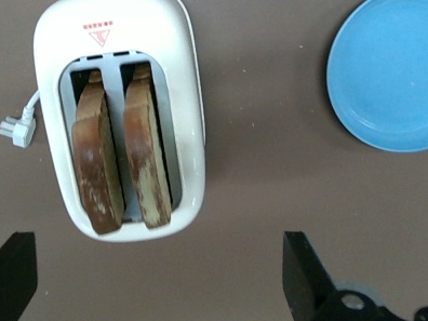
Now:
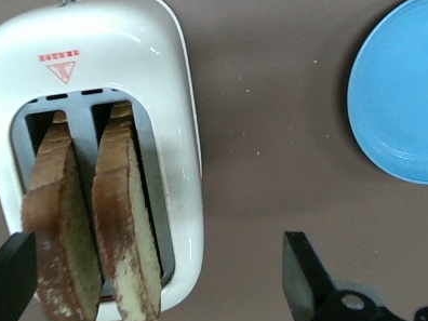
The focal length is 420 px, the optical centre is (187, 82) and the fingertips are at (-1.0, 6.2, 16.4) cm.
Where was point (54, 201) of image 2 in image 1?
[95, 126]
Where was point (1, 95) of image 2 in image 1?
[54, 54]
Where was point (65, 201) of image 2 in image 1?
[102, 130]
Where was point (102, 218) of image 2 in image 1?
[129, 135]
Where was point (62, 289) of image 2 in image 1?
[100, 189]
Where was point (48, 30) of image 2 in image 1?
[90, 6]
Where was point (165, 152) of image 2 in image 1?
[176, 102]
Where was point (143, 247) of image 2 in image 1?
[158, 167]
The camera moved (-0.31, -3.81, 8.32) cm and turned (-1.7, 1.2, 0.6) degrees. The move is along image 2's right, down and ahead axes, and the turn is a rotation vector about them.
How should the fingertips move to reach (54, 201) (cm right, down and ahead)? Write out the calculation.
Same point in image 1: (95, 126)
Lens distortion: small
Without the rotation = (95, 126) rotated by (1.7, -1.2, -0.6) degrees = (86, 115)
Shift in y = 115 − 201 = -86 px
Pixels from centre = 115 − 82 = 33 px
Depth = (focal length × move down − pixels from centre × move ahead) ÷ shift = (420 × (-3.81) − 33 × 8.32) ÷ (-86) = (-1600.2 − 274.56) ÷ (-86) = -1874.76 ÷ (-86) = 21.8 cm
Right of the camera = (x − centre x) × depth ÷ focal length = (54 − 187) × 21.8 ÷ 420 = -6.9 cm
Down from the camera = (y − centre y) × depth ÷ focal length = (201 − 82) × 21.8 ÷ 420 = 6.2 cm
Offset = (right, down, depth) − fingertips = (-6.9, 6.2, 21.8) − (-1.0, 6.2, 16.4) = (-5.9, 0.0, 5.4) cm
Would closing now pinch that exact spot? no
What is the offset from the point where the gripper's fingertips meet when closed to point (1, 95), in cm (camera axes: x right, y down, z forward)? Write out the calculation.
Same point in image 1: (54, 54)
Lens distortion: small
Without the rotation = (54, 54) rotated by (1.7, -1.2, -0.6) degrees = (44, 43)
Shift in y = 43 − 95 = -52 px
Pixels from centre = 43 − 82 = -39 px
Depth = (focal length × move down − pixels from centre × move ahead) ÷ shift = (420 × (-3.81) − (-39) × 8.32) ÷ (-52) = (-1600.2 − (-324.48)) ÷ (-52) = -1275.72 ÷ (-52) = 24.5 cm
Right of the camera = (x − centre x) × depth ÷ focal length = (1 − 187) × 24.5 ÷ 420 = -10.8 cm
Down from the camera = (y − centre y) × depth ÷ focal length = (95 − 82) × 24.5 ÷ 420 = 0.8 cm
Offset = (right, down, depth) − fingertips = (-10.8, 0.8, 24.5) − (-1.0, 6.2, 16.4) = (-9.8, -5.4, 8.1) cm
Would closing now pinch that exact spot? no
